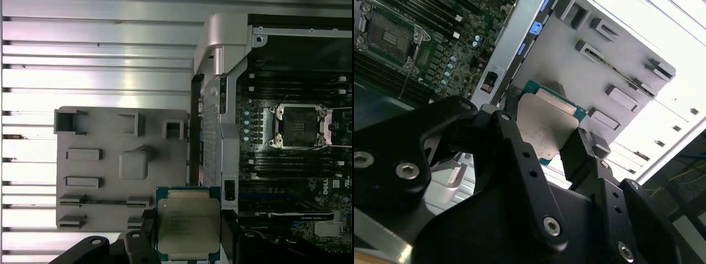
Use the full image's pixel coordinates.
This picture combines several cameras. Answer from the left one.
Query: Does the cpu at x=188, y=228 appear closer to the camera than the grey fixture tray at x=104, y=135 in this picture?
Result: yes
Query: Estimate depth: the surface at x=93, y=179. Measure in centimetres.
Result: Somewhere near 35.3 centimetres.
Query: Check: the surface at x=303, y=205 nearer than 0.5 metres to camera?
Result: yes
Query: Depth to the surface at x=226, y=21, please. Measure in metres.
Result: About 0.203 metres.
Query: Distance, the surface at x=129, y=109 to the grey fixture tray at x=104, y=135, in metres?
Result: Around 0.059 metres, point to point.
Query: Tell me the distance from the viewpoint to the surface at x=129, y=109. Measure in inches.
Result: Depth: 14.3 inches.
